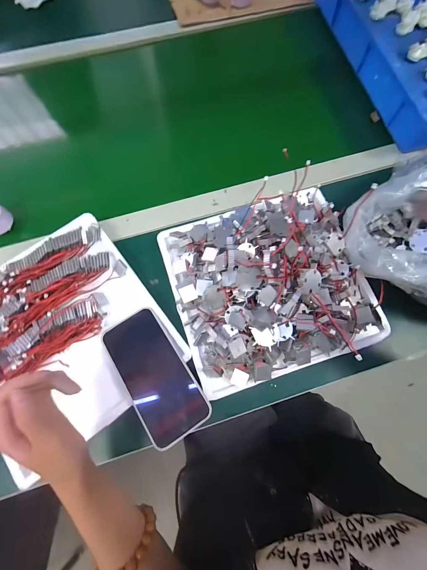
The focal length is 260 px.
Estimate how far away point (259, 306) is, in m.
0.30
